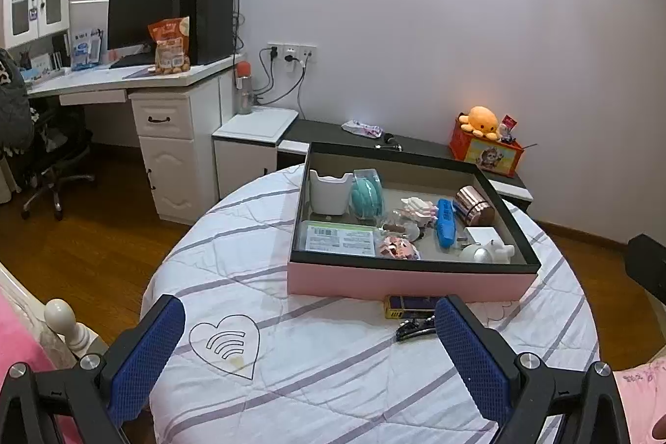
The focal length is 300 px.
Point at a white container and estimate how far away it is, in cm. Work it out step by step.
Location: (329, 195)
Edges: (310, 191), (349, 195)
Size in the image = sqrt((349 - 310)**2 + (195 - 191)**2) = 39 px
Real size ~ 4.9 cm
Distance from the camera = focal length * real size / size in the image = 300 * 4.9 / 39 = 37.7 cm
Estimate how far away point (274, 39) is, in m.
1.309
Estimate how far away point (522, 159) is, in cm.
134.9
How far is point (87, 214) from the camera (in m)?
1.385
